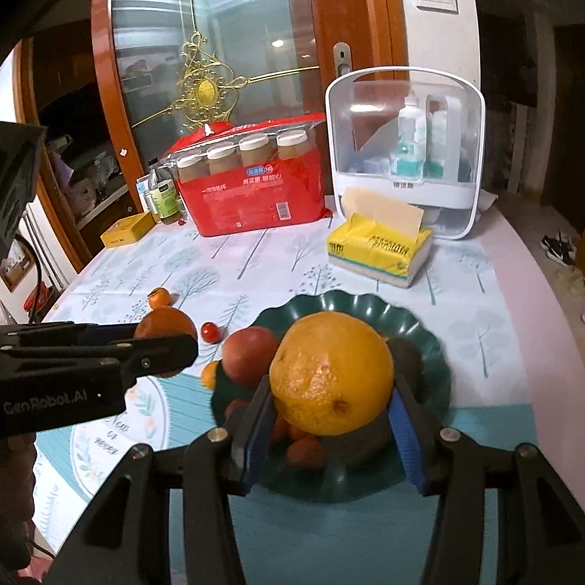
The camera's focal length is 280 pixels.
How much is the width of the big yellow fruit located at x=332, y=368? 4.8 cm.
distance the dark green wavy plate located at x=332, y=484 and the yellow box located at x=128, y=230 78.8 cm.
